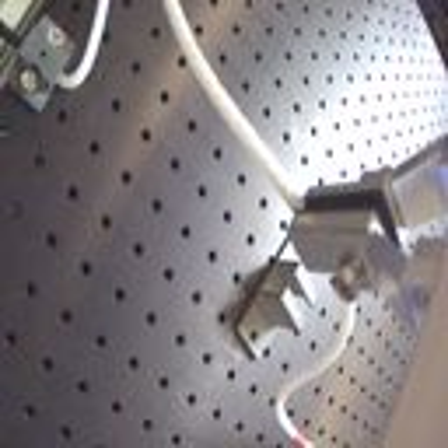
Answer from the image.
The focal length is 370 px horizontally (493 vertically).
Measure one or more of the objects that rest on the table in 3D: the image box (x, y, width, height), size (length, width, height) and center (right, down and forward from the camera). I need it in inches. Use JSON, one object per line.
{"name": "gray metal bracket", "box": [10, 18, 67, 94], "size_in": [1.4, 1.1, 0.6], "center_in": [-4.2, -2.7, 7.3]}

